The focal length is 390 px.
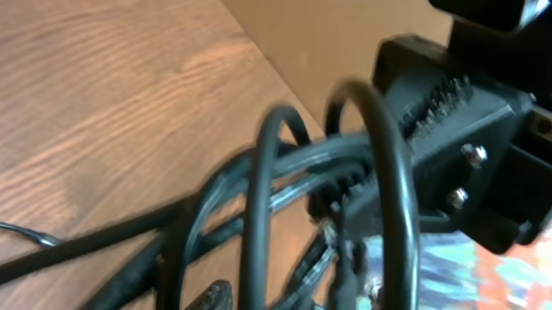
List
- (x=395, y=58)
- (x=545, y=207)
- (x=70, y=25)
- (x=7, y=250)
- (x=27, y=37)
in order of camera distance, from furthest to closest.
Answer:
(x=70, y=25)
(x=27, y=37)
(x=7, y=250)
(x=395, y=58)
(x=545, y=207)

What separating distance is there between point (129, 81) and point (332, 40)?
413mm

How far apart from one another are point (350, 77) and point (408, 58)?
0.656m

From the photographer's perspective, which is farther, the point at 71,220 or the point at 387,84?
the point at 71,220

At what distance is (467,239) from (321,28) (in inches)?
24.28

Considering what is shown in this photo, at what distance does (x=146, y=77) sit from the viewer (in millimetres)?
572

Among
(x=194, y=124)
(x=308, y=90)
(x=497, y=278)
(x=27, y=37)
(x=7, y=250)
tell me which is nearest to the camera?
(x=7, y=250)

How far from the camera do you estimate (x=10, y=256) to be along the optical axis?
35.6 centimetres

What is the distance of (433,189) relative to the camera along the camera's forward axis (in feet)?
0.503

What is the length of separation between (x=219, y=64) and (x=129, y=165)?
0.299m

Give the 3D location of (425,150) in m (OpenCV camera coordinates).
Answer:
(0.052, -0.002, 0.132)

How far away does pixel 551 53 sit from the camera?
14.2 centimetres

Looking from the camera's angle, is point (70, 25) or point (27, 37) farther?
point (70, 25)

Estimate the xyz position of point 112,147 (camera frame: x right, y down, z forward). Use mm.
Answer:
(-193, -9, 482)

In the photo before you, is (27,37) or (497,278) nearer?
(27,37)

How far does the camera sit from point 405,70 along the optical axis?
0.162 m

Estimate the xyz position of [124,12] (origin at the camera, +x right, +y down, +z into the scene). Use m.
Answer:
(-0.223, -0.211, 0.600)

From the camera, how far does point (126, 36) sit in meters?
0.581

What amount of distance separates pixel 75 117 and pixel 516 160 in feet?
1.489

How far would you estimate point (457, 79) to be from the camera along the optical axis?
151mm

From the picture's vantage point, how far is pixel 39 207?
1.287ft

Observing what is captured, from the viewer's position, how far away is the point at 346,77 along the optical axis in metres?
0.811

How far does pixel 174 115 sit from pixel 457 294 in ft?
2.927
